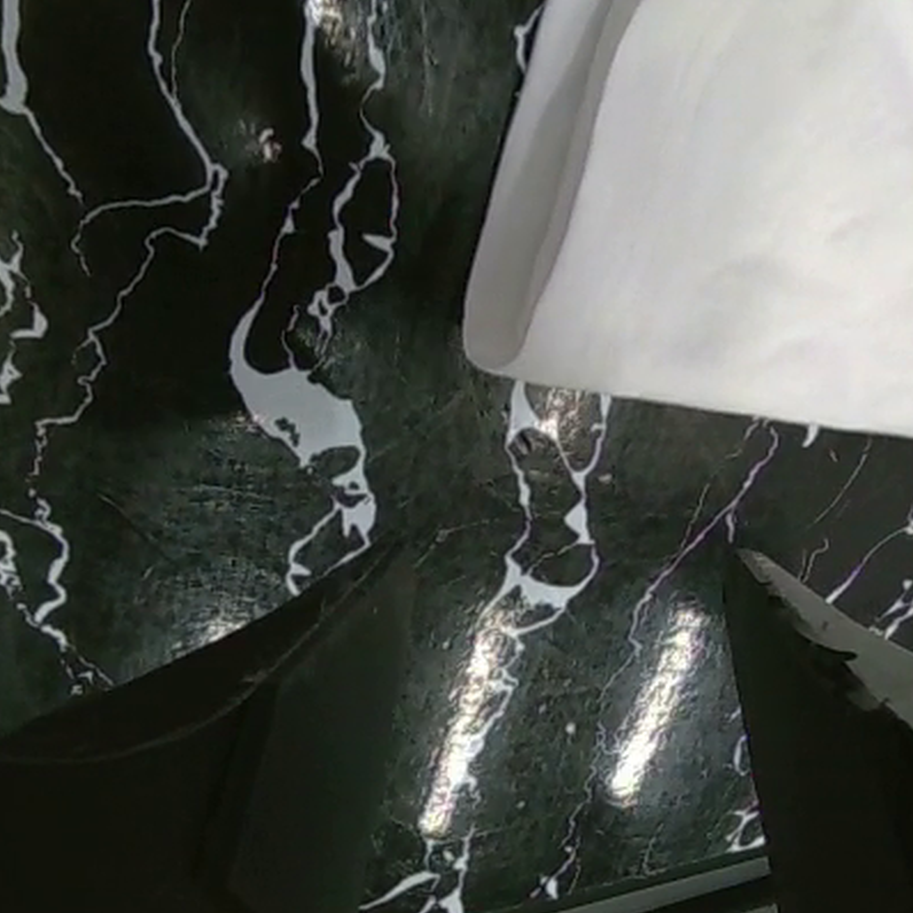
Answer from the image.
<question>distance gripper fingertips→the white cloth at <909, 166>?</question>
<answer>Around 0.114 m.</answer>
